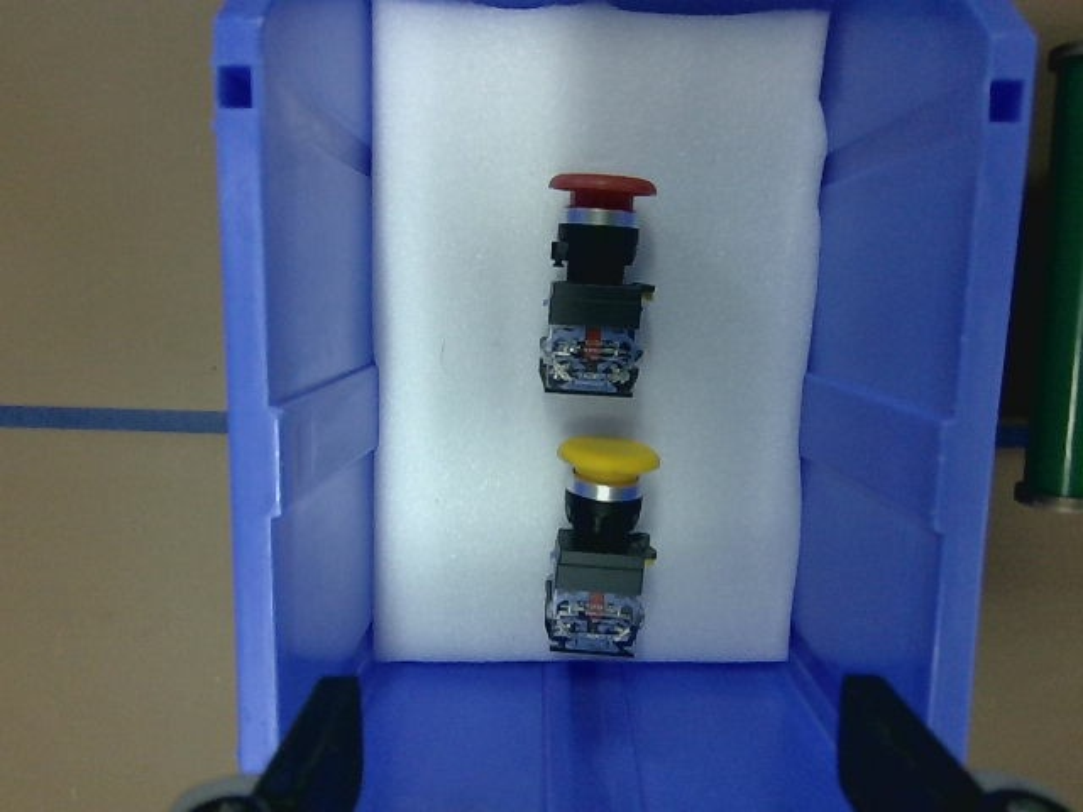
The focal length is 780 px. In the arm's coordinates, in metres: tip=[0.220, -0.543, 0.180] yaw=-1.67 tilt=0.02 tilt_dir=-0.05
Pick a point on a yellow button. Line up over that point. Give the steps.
Yellow button: pixel (601, 542)
Where the gripper would land: (582, 531)
Error right in the image: about 0.006 m
Error up in the image: about -0.004 m
Image right, in the arm's axes = (cos(yaw), sin(yaw)) = (cos(-1.67), sin(-1.67)) = (-0.099, -0.995)
Image up, in the arm's axes = (-sin(yaw), cos(yaw)) = (0.995, -0.099)
Move = error right * image right + error up * image up = 0.006 * (-0.099, -0.995) + (-0.004) * (0.995, -0.099) = (-0.005, -0.006) m
Goal = tip + move = (0.220, -0.543) + (-0.005, -0.006) = (0.215, -0.549) m
Length of the move = sqrt((-0.005)^2 + (-0.006)^2) = 0.008 m
Already lined up (within 0.02 m)? 0.008 < 0.02, so yes
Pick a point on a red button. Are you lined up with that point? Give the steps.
Red button: pixel (593, 279)
Where the gripper would land: (582, 531)
Error right in the image: about 0.005 m
Error up in the image: about 0.091 m
Image right, in the arm's axes = (cos(yaw), sin(yaw)) = (cos(-1.67), sin(-1.67)) = (-0.099, -0.995)
Image up, in the arm's axes = (-sin(yaw), cos(yaw)) = (0.995, -0.099)
Move = error right * image right + error up * image up = 0.005 * (-0.099, -0.995) + 0.091 * (0.995, -0.099) = (0.090, -0.014) m
Goal = tip + move = (0.220, -0.543) + (0.090, -0.014) = (0.310, -0.557) m
Length of the move = sqrt(0.090^2 + (-0.014)^2) = 0.091 m
Lined up (within 0.02 m)? 0.091 >= 0.02, so no
